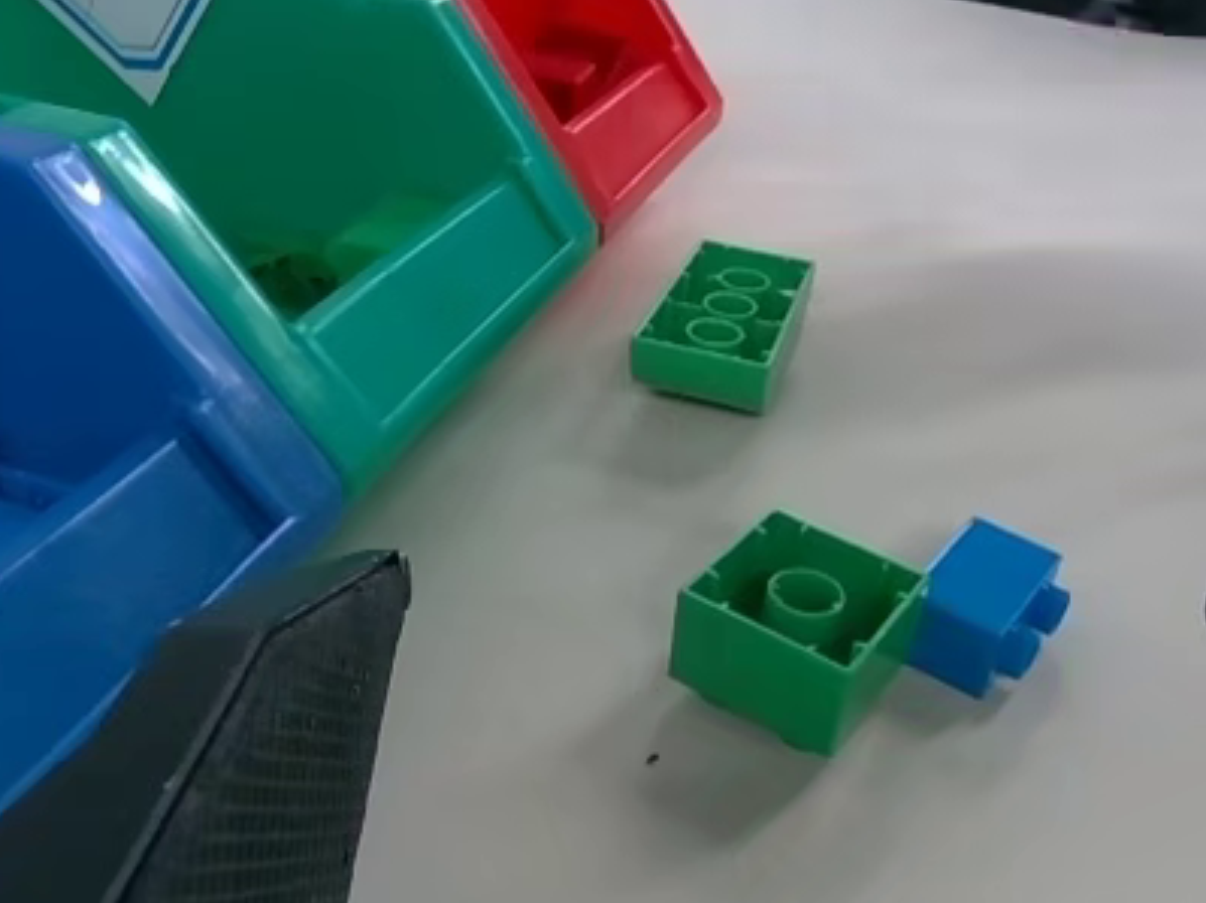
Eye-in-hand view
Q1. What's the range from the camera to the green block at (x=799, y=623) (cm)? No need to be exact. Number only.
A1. 20

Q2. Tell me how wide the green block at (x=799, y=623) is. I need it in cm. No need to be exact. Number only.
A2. 4

